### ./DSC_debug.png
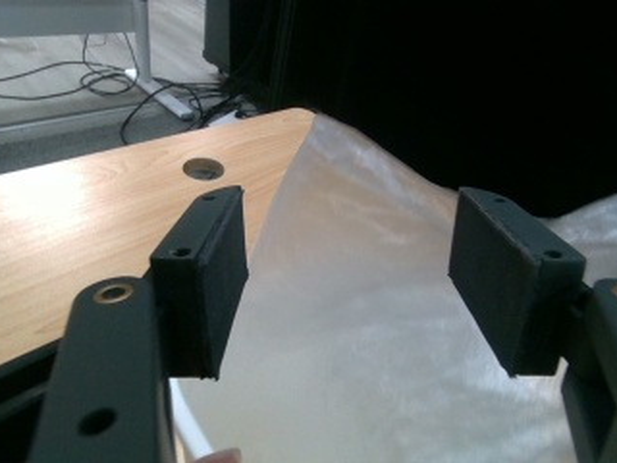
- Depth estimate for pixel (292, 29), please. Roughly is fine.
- approx. 1.5 m
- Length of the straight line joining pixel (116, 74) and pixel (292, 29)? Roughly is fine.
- approx. 0.9 m
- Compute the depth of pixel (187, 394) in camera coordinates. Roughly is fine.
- approx. 0.3 m
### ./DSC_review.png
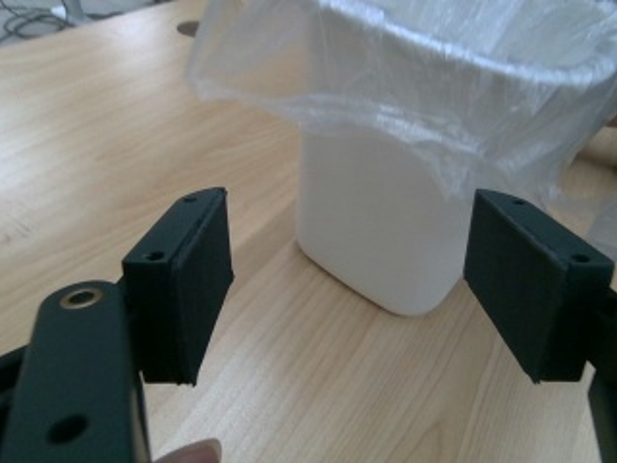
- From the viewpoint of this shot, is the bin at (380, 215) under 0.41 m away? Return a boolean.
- true
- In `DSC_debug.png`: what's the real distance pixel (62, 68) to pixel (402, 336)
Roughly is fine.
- approx. 2.1 m
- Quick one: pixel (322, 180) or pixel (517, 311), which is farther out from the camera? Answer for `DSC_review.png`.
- pixel (322, 180)
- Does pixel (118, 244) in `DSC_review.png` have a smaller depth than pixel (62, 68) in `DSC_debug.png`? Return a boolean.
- true
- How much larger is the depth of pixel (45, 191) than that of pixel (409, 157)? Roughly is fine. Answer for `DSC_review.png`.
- approx. 0.1 m
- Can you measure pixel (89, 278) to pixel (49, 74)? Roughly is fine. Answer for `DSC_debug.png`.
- approx. 1.9 m
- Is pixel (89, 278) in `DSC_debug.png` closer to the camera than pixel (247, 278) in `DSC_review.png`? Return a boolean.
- false
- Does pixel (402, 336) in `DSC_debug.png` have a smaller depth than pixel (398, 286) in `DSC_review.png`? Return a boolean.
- false
